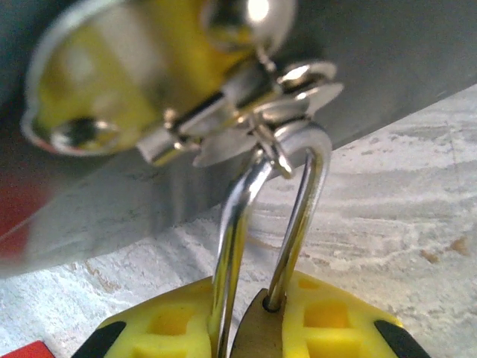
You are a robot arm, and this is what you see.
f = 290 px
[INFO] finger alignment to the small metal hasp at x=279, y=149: Right 0.6 cm, up 5.3 cm.
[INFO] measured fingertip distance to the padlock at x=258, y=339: 2.7 cm.
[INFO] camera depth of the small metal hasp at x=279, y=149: 5.4 cm.
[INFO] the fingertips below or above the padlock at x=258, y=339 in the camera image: Above.
